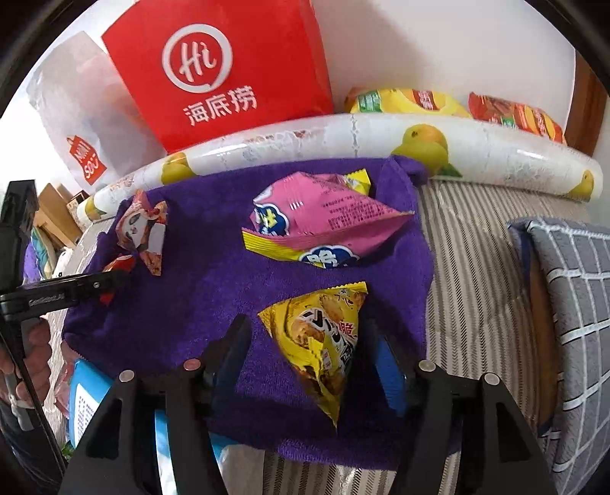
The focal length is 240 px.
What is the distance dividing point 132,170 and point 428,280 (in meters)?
0.389

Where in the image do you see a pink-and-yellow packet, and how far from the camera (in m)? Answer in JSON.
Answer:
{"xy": [317, 229], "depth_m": 0.127}

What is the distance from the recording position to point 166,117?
210 millimetres

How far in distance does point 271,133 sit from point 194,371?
192mm

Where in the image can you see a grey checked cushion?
(572, 289)

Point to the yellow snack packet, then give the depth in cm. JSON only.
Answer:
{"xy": [324, 339], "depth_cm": 9.1}

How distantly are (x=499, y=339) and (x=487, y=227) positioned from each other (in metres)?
0.101

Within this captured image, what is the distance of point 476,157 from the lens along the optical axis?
0.155m

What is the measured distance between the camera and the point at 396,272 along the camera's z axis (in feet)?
0.443

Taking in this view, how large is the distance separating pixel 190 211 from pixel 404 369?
249 mm

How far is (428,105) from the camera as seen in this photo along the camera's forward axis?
204 mm

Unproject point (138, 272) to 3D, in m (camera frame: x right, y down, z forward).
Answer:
(-0.187, 0.015, 0.206)

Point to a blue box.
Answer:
[88, 396]

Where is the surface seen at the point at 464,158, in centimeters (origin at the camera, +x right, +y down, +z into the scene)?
(13.6, -8.8, 15.9)

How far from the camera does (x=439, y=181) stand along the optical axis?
0.664ft

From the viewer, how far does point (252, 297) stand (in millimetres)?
165

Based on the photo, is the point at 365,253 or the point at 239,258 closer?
the point at 365,253

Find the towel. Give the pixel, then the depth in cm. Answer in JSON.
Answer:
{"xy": [198, 312], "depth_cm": 16.7}

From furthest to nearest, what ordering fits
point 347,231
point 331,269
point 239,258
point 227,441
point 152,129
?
point 152,129
point 239,258
point 331,269
point 347,231
point 227,441

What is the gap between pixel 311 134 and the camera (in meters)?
0.178

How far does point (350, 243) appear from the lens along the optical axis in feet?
0.434
